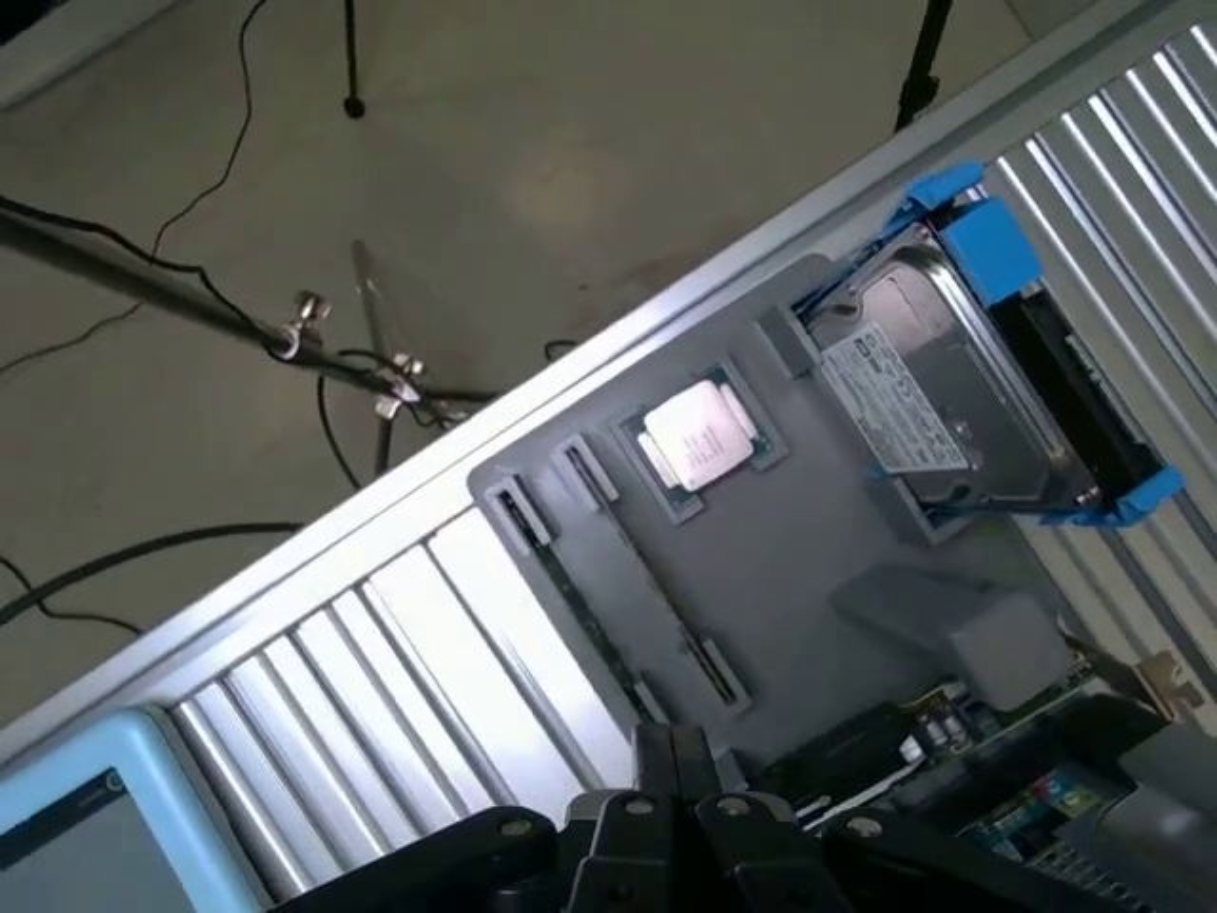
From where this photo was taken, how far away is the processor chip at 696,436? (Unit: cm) Maybe 35 cm.
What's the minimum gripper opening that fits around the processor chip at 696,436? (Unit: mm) Maybe 50 mm.
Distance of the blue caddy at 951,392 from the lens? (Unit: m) The depth is 0.24 m.
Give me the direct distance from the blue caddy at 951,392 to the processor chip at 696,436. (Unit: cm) It's about 12 cm.
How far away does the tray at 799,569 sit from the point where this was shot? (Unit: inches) Approximately 14 in.
